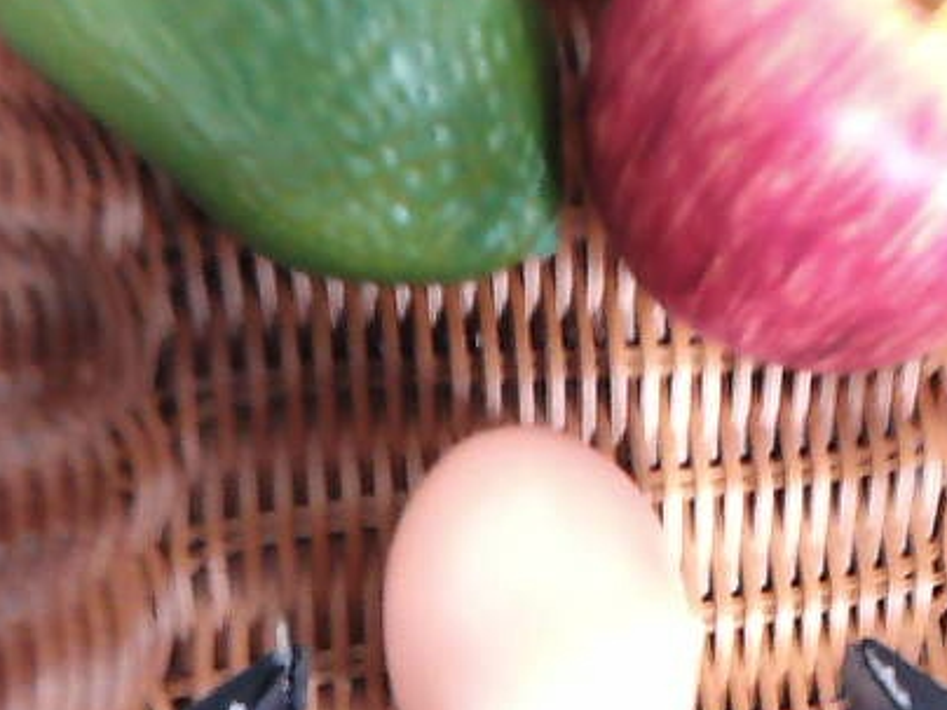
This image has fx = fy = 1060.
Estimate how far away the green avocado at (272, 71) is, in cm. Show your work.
Actual size ≈ 5.9 cm
Edges: (41, 71), (552, 71)
Apparent size = 552 − 41 = 511 px
Distance = focal length × actual size ÷ apparent size = 1060 × 5.9 ÷ 511 = 12.2 cm
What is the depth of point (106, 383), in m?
0.153
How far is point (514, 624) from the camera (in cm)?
13.8
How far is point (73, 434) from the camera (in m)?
0.146
